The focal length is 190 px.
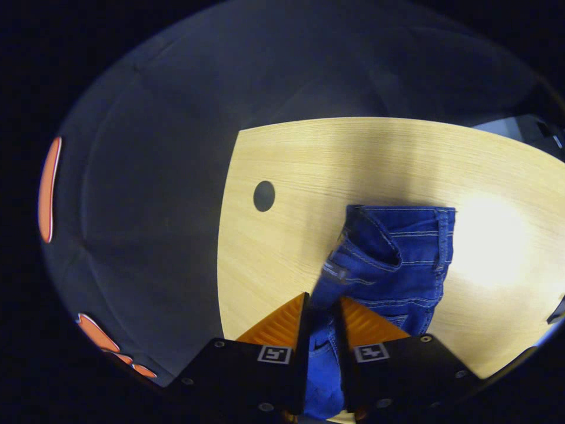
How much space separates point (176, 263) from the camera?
1.196 ft

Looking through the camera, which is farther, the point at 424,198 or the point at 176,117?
the point at 176,117

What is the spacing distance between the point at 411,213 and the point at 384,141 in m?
0.117

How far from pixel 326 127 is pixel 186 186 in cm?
29.6

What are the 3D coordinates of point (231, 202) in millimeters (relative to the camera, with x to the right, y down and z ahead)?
(-120, -24, 428)

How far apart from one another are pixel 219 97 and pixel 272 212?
317 mm

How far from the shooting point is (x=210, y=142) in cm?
37.3

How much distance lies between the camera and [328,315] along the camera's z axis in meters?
0.117

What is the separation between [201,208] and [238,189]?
9.7 centimetres

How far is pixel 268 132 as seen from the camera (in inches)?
13.97

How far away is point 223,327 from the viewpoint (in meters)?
0.511

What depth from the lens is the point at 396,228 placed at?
15.7 cm

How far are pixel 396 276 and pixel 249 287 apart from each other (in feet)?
1.065

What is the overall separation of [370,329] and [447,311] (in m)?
0.165

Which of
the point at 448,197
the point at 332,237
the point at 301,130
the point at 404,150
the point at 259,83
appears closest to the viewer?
the point at 448,197

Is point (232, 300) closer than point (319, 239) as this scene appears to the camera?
No

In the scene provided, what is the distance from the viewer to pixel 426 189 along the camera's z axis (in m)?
0.166

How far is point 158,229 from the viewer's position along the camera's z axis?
0.318 m

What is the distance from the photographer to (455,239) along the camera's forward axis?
0.453ft

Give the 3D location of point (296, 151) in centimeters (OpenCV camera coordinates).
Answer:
(2.0, -11.5, 30.2)

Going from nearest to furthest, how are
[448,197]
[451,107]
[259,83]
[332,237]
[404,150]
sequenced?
1. [448,197]
2. [404,150]
3. [332,237]
4. [259,83]
5. [451,107]

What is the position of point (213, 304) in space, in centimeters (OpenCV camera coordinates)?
(-21.8, 30.2, 47.5)

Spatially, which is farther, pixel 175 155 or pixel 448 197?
pixel 175 155
